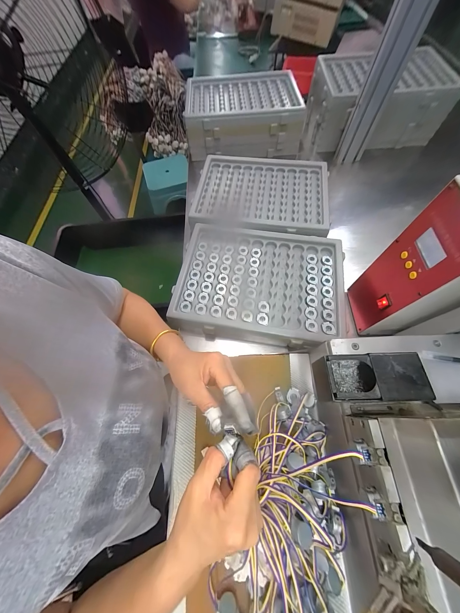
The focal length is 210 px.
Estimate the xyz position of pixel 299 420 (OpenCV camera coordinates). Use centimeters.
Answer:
(12.2, 19.9, 36.3)

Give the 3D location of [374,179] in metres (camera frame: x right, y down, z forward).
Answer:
(0.592, -0.521, 0.845)

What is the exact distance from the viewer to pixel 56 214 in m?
0.96

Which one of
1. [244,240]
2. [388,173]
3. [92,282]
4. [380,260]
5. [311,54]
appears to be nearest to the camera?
[92,282]

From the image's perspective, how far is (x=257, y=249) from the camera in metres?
0.55

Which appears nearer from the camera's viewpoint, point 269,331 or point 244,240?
point 269,331

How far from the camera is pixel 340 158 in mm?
770

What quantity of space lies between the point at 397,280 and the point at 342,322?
13.3cm

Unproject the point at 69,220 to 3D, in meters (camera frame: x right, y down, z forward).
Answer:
(-0.787, -0.423, 1.013)

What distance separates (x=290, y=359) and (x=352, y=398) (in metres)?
0.18

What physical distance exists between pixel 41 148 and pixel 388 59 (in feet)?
3.79

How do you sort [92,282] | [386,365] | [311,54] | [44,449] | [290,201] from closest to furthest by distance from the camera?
[44,449], [386,365], [92,282], [290,201], [311,54]

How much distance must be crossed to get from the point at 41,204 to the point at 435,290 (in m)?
1.35

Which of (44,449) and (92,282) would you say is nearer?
(44,449)

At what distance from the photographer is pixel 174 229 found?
2.937 ft

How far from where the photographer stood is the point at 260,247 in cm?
55.6

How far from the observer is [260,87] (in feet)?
2.62

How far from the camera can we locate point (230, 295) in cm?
49.4

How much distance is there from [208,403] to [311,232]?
1.704 feet

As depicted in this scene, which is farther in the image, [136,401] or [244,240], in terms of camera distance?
[244,240]

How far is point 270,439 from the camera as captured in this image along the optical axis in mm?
337

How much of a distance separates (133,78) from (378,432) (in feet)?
6.98

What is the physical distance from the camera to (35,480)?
0.15 m
